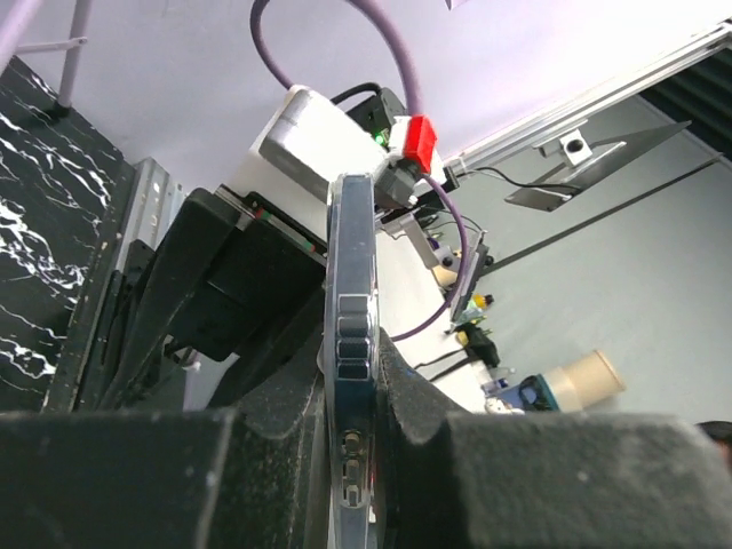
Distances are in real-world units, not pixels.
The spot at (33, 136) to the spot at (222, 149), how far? Around 27.0 cm, point to point.
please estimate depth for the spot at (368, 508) The spot at (368, 508) sits about 10.5 cm away.
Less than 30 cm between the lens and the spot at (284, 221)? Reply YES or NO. YES
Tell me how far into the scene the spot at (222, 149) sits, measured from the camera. 72.8 cm or so.
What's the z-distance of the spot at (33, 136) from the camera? Looks like 51.2 cm.
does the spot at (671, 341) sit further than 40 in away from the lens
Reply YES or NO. YES
